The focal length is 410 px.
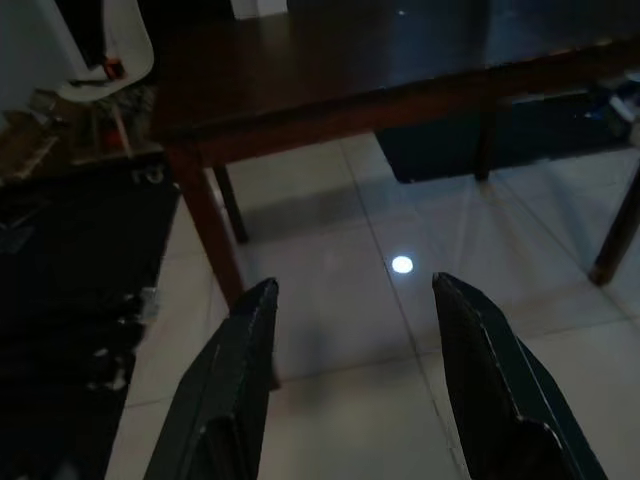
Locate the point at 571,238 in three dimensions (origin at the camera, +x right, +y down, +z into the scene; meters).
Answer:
(0.682, -0.010, 1.173)

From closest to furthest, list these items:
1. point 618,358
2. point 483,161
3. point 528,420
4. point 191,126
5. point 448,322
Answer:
point 528,420
point 448,322
point 191,126
point 618,358
point 483,161

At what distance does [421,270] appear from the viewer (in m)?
1.120

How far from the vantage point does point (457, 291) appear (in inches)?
3.81

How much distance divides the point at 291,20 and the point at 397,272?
66.4 cm

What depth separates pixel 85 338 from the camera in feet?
3.188

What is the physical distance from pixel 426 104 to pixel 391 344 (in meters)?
0.577

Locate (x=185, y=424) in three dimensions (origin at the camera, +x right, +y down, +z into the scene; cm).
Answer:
(-2.3, 2.9, 6.7)

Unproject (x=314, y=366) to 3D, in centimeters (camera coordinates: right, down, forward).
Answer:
(-3.3, 27.5, 91.5)

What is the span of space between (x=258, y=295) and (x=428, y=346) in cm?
89.8

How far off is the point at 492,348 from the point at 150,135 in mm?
516

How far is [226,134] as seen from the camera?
51.2 centimetres

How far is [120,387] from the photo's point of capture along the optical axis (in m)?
0.902

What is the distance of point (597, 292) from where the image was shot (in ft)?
3.336

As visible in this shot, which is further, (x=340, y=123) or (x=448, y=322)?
(x=340, y=123)

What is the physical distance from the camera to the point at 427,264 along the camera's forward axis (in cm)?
113.6

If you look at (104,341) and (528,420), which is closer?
(528,420)

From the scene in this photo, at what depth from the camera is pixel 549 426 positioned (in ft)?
0.219

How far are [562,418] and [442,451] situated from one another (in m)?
0.811

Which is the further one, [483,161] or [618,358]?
[483,161]

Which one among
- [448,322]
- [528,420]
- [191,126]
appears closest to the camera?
[528,420]

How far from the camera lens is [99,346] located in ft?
3.132
